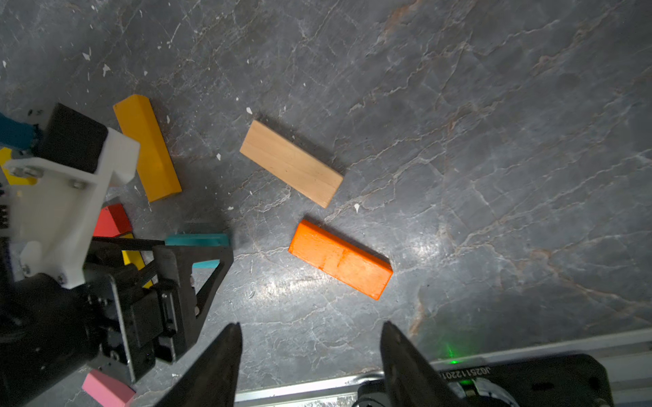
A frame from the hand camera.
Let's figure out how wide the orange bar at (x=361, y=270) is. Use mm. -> Around 32 mm, I'd say.
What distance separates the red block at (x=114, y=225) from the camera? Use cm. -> The camera is 23.6 cm from the red block at (x=114, y=225).
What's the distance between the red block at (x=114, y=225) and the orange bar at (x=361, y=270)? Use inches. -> Straight line: 10.0 in.
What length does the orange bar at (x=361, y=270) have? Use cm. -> I'd say 8.9 cm.
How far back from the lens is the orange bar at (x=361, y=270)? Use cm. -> About 19.9 cm.
